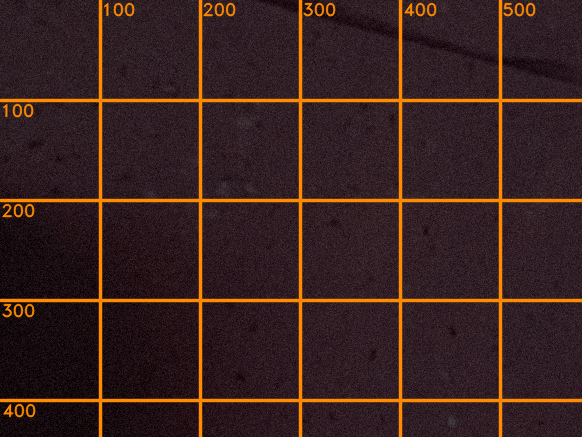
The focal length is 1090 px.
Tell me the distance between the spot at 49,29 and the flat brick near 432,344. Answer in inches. 3.5 inches
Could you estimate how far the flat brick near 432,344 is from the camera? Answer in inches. 8.0 inches
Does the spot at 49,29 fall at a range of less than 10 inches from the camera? Yes
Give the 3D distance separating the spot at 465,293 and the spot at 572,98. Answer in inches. 1.6 inches
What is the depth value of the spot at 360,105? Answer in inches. 7.8 inches
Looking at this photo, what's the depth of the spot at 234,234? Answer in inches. 7.7 inches
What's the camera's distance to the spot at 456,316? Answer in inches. 8.0 inches
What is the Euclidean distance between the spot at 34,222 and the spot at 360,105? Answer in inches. 2.4 inches
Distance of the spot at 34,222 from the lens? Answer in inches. 7.5 inches
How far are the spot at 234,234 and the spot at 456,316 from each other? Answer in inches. 1.7 inches
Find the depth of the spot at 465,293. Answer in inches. 8.0 inches
